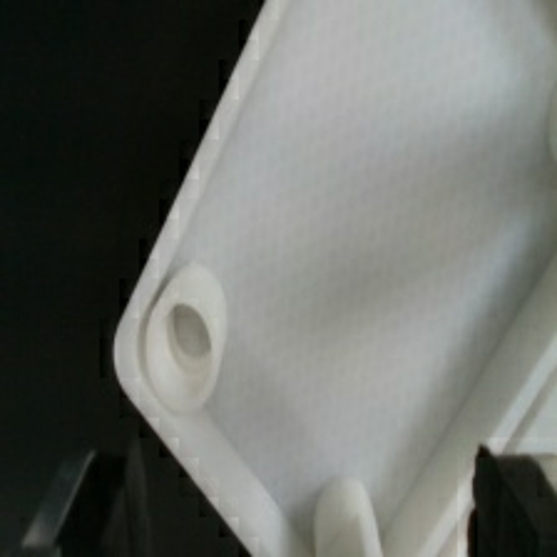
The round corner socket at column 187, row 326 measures 1.4 inches across.
